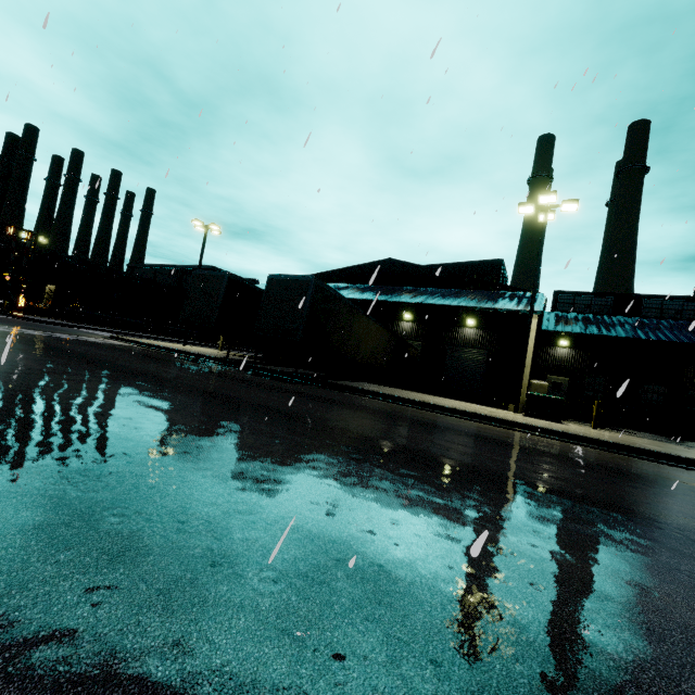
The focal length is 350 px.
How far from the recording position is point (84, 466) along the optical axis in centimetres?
310

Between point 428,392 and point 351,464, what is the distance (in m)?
23.5

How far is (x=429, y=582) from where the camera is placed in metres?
2.26

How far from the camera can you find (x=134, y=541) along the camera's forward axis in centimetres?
216

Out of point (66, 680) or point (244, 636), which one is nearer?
point (66, 680)

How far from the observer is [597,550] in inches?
126

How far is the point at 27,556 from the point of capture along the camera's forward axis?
1.87 metres

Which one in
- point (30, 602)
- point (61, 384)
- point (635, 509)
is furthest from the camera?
point (61, 384)

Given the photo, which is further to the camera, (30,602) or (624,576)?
(624,576)

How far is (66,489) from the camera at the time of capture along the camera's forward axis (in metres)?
2.65

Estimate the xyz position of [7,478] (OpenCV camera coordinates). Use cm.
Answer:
(-260, 100, 266)

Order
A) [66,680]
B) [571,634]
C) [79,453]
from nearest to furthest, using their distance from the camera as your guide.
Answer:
[66,680]
[571,634]
[79,453]

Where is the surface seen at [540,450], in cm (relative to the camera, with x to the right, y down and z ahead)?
(465, 247, 838)

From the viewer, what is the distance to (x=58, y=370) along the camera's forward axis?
7824mm

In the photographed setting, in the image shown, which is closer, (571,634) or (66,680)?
(66,680)

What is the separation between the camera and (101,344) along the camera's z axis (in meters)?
17.8

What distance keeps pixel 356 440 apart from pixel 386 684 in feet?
14.9

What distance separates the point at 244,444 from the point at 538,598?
11.6 ft

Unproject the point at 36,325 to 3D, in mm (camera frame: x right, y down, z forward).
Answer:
(-23292, -1667, 26016)

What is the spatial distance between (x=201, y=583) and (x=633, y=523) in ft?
15.8

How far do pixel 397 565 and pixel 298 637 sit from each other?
3.15 feet

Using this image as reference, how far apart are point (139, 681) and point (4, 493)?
6.53ft

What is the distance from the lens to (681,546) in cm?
365
